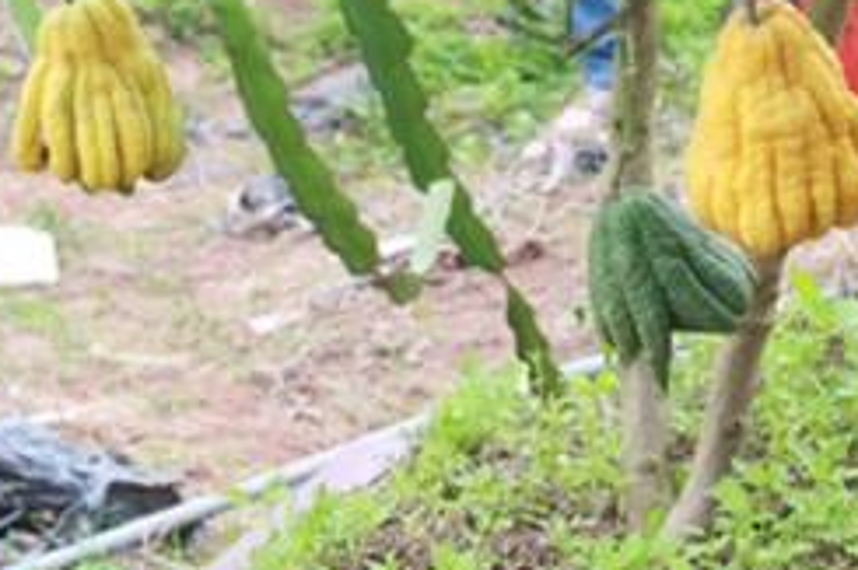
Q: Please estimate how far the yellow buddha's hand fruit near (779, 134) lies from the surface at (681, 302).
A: 0.18 m
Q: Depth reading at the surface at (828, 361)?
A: 3.11 m
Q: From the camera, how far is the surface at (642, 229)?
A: 2.64 m
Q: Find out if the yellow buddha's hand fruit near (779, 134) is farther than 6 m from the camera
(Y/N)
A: N
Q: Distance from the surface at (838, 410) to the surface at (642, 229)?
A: 0.41 m
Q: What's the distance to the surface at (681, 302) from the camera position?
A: 2.65 m
